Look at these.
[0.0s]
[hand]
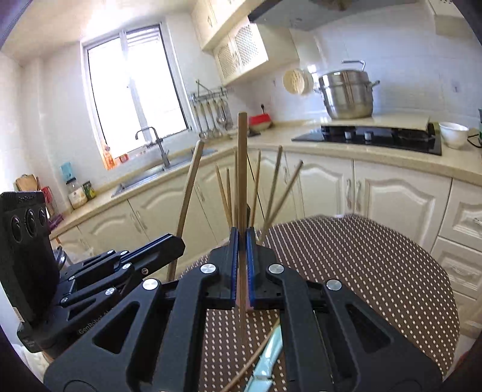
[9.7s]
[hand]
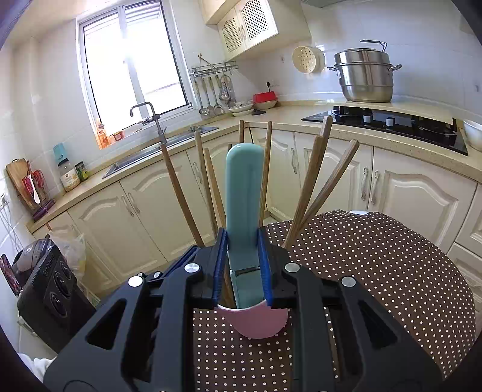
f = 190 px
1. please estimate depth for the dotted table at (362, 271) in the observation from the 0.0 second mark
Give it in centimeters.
approx. 24.5 cm
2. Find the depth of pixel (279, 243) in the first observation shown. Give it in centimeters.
approx. 38.9 cm
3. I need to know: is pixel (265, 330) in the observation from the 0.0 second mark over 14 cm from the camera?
yes
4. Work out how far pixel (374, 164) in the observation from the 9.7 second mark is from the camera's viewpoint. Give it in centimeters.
approx. 49.2 cm
